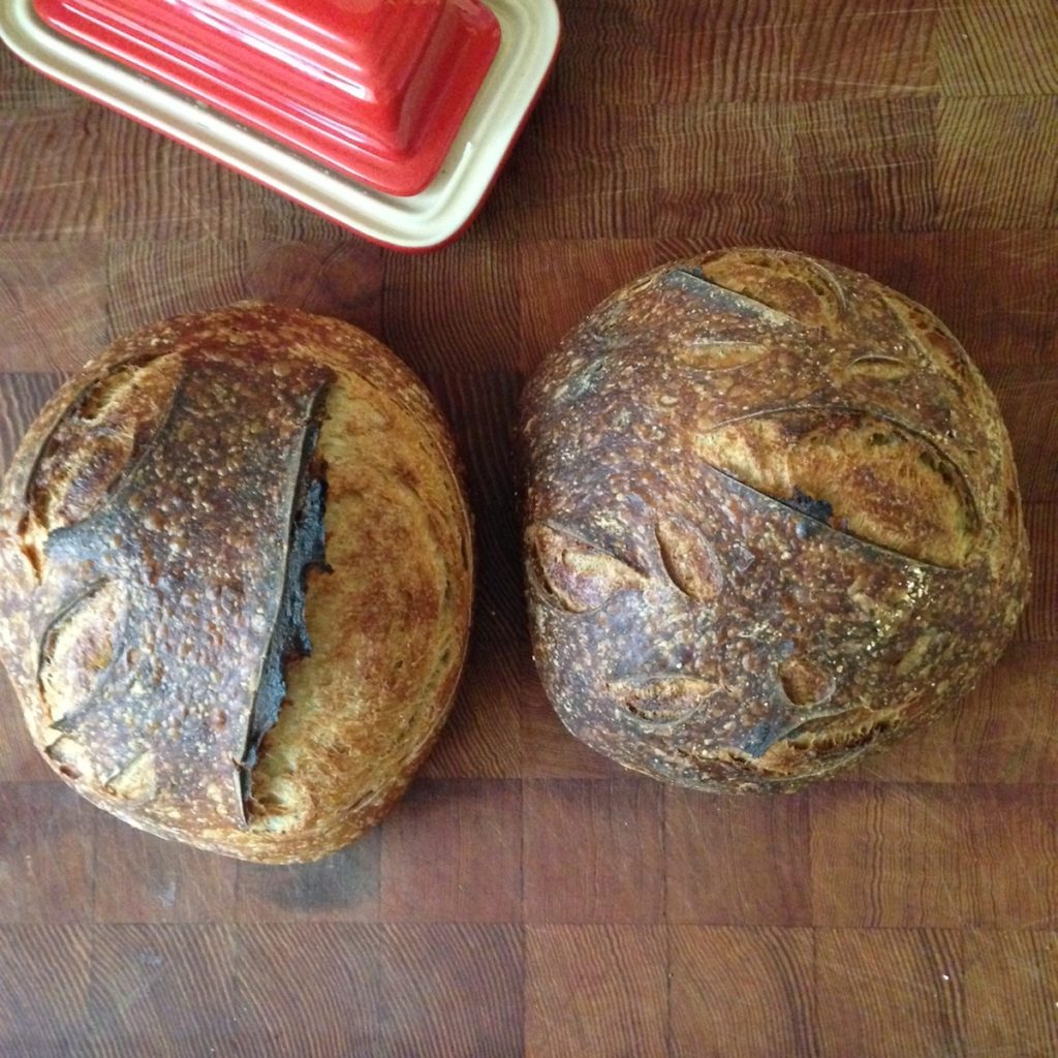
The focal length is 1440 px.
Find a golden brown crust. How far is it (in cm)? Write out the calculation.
Pixel: (765, 521)
Endpoints: (732, 787), (795, 254)
Size in the image = √((795 - 732)² + (787 - 254)²) = 537 px
Actual size ≈ 21.5 cm
Distance from the camera = focal length × actual size / size in the image = 1440 × 21.5 / 537 = 57.7 cm
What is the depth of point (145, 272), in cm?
68.2
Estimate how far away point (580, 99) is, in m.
0.679
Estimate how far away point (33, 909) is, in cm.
67.5
